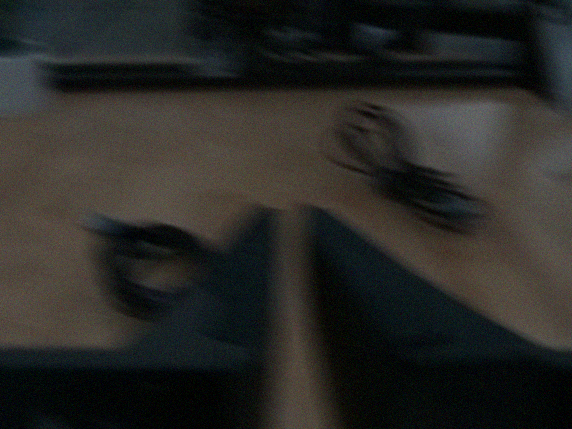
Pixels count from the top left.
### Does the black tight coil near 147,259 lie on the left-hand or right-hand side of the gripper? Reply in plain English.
Left, no doubt.

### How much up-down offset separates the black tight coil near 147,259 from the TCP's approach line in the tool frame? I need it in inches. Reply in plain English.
Just 6.3 inches down.

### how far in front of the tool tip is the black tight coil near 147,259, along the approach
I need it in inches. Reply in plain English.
9.7 inches along the approach axis.

